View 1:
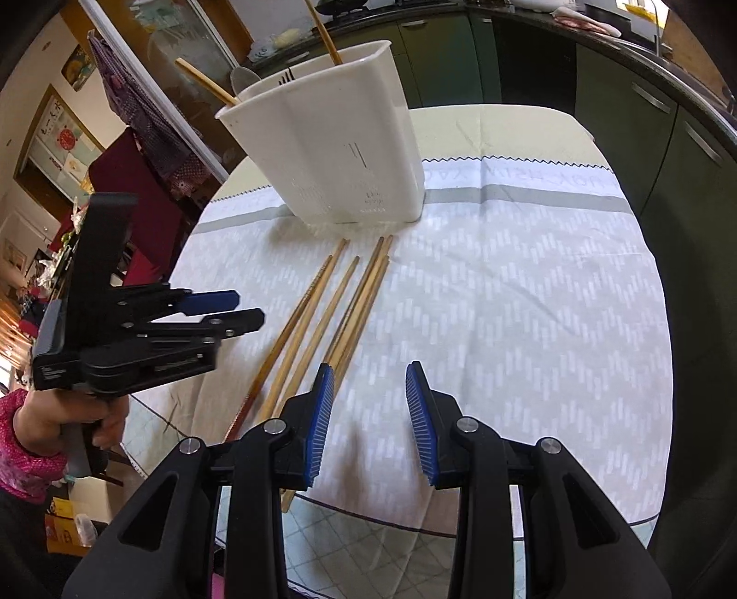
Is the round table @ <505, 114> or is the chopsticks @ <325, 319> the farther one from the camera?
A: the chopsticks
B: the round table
B
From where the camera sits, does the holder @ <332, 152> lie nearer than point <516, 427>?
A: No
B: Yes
A
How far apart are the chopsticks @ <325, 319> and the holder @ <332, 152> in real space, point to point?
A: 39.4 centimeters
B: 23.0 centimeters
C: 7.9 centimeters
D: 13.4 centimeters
D
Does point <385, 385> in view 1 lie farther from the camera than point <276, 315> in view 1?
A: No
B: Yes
A
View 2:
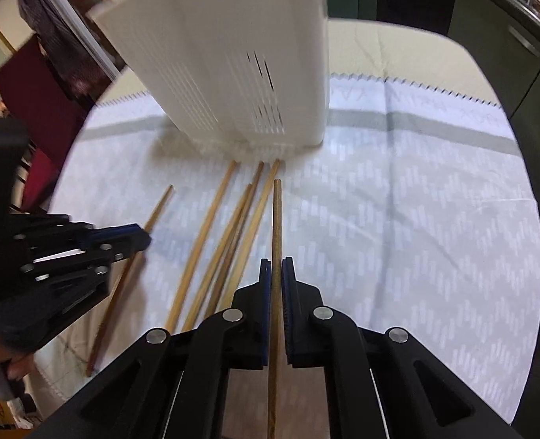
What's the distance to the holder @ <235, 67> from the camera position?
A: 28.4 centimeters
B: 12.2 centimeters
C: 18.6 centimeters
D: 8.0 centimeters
B
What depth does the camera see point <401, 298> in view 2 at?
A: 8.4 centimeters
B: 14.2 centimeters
B
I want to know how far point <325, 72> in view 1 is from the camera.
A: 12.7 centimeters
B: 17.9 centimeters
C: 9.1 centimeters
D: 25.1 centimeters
A
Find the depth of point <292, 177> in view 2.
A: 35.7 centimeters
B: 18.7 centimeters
B
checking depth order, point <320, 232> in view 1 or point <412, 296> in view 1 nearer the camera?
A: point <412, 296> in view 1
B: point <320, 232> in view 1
A
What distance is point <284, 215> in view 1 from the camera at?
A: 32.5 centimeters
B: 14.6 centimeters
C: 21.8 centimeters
A
